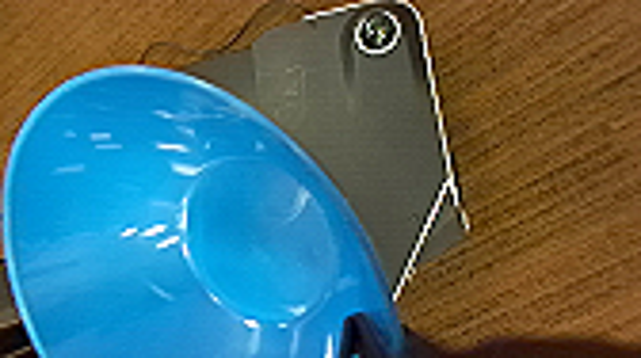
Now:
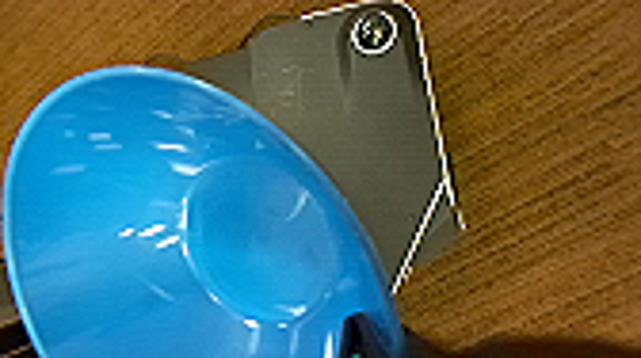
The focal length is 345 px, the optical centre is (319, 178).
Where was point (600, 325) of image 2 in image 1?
[600, 306]
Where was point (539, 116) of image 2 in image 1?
[540, 97]
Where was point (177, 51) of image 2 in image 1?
[177, 39]
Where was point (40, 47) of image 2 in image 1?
[41, 37]
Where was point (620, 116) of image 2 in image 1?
[619, 97]
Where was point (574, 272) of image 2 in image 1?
[574, 253]
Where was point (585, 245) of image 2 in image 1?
[586, 226]
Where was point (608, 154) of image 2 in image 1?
[608, 135]
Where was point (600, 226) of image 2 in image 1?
[601, 207]
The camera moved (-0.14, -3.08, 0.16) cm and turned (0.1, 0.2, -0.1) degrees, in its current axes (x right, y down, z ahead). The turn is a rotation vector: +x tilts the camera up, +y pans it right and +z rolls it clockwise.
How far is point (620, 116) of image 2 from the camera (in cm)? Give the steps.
In image 1: (619, 97)
Lens distortion: small
Without the rotation = (619, 97) rotated by (-0.1, -0.2, 0.1) degrees = (617, 98)
Disparity in y = 98 - 116 = -18 px
Pixels from centre = 98 - 178 = -80 px
Depth = (focal length * move down - pixels from centre * move ahead) / disparity = (345 * (-3.08) - (-80) * 0.16) / (-18) = (-1062.6 - (-12.8)) / (-18) = -1049.8 / (-18) = 58.3 cm
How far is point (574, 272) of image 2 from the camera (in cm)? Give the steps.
In image 1: (574, 253)
Lens distortion: small
Without the rotation = (574, 253) rotated by (-0.1, -0.2, 0.1) degrees = (572, 254)
Disparity in y = 254 - 272 = -18 px
Pixels from centre = 254 - 178 = 76 px
Depth = (focal length * move down - pixels from centre * move ahead) / disparity = (345 * (-3.08) - 76 * 0.16) / (-18) = (-1062.6 - 12.16) / (-18) = -1074.76 / (-18) = 59.7 cm
